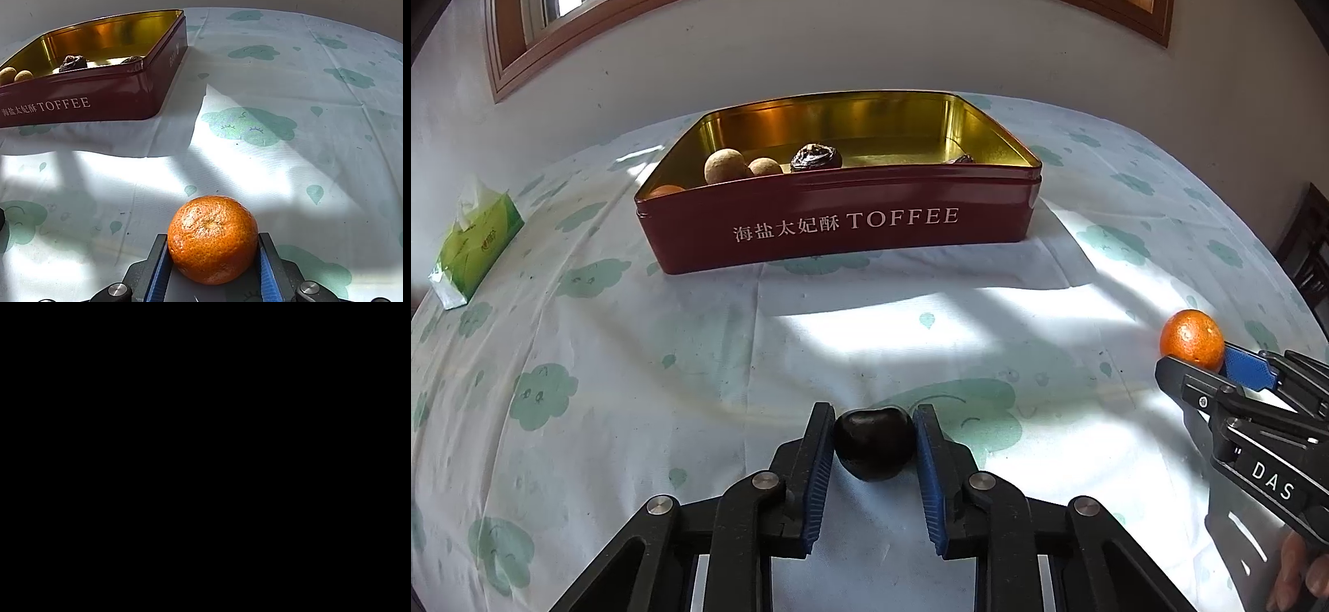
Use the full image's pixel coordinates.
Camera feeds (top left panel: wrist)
**Question:** For the orange mandarin at <213, 240>, is its width over 5.7 centimeters?
**Answer:** No

**Question:** Give the depth of the orange mandarin at <213, 240> relative to the camera. Give it in centimetres. Leave out the unit.
**Answer:** 9.9

**Question:** In the actual world, the cloud-patterned tablecloth at <357, 145> is how far from the orange mandarin at <213, 240> (centimetres)? Leave out the unit.
**Answer:** 14.6

